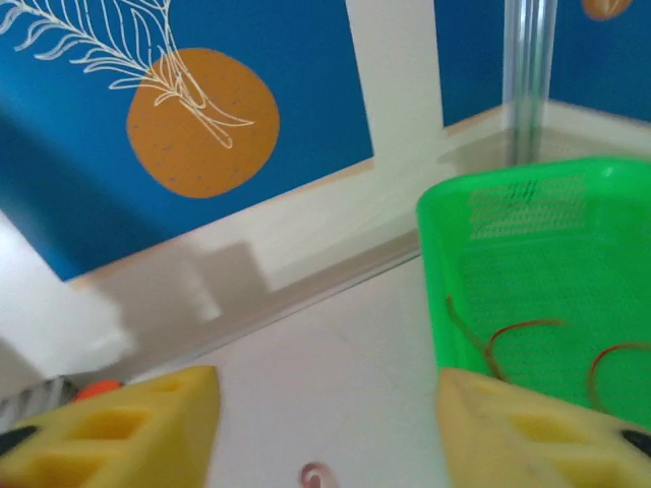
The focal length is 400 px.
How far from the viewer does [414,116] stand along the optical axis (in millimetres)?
524

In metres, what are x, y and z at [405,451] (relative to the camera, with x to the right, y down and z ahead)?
(0.072, 0.182, 0.348)

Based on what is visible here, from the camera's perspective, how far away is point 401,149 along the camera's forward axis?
543mm

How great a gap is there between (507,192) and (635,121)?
15.4 cm

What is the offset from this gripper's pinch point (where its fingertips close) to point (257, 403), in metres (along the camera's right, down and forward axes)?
(-0.071, 0.136, 0.329)

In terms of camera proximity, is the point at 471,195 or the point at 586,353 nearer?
the point at 586,353

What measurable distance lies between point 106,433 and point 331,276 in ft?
1.672

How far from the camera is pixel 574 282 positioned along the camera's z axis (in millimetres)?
441

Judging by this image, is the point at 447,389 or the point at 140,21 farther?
the point at 140,21

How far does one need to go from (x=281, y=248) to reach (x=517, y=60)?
402mm

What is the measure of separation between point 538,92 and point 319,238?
0.361 meters

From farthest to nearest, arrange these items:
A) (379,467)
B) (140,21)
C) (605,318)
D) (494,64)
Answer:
(494,64), (605,318), (140,21), (379,467)

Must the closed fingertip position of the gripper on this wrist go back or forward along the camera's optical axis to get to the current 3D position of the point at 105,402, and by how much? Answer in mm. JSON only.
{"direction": "back", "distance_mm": 21}

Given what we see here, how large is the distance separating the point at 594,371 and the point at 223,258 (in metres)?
0.424

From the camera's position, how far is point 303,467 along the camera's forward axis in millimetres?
358

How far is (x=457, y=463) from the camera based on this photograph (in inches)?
3.23

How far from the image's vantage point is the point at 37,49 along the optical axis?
35.3cm

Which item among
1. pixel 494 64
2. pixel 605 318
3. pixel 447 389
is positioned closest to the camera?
pixel 447 389

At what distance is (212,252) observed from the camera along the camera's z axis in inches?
20.30

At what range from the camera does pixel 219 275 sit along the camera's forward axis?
53.6 centimetres

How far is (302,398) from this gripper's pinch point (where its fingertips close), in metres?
0.347

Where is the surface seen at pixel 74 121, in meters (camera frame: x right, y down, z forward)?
(-0.245, -0.121, 0.390)

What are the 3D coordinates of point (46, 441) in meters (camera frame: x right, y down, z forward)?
(-0.042, 0.030, 0.061)

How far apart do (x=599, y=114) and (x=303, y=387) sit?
0.478 metres

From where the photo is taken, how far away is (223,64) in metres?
0.412

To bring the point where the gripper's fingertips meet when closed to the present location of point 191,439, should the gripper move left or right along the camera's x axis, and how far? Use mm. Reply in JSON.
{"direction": "left", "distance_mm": 27}
